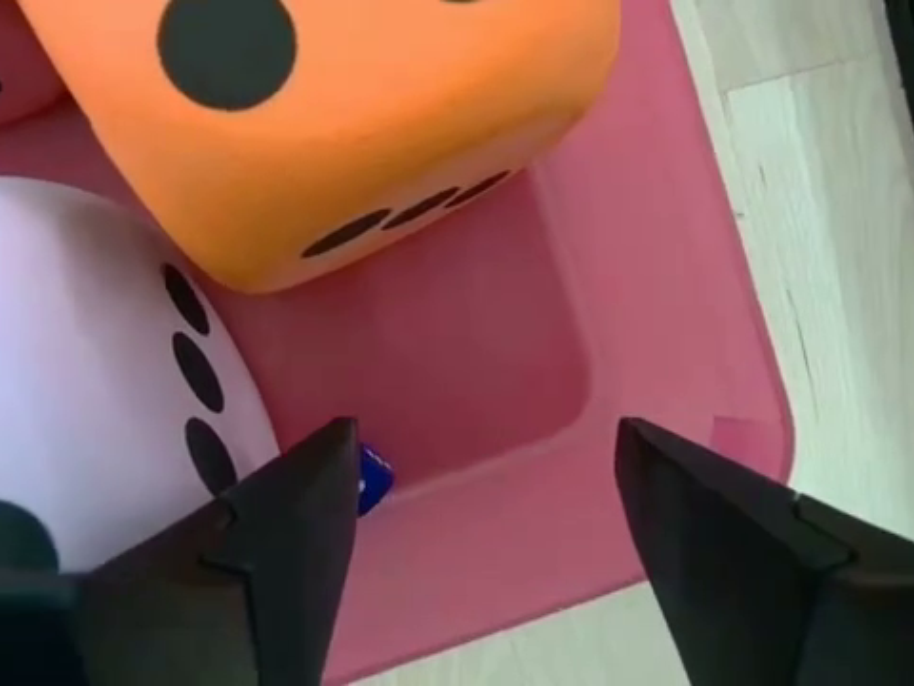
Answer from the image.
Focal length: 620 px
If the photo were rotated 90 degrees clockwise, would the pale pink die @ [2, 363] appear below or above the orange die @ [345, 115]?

Above.

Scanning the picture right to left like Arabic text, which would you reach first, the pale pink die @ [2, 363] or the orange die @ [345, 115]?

The orange die.

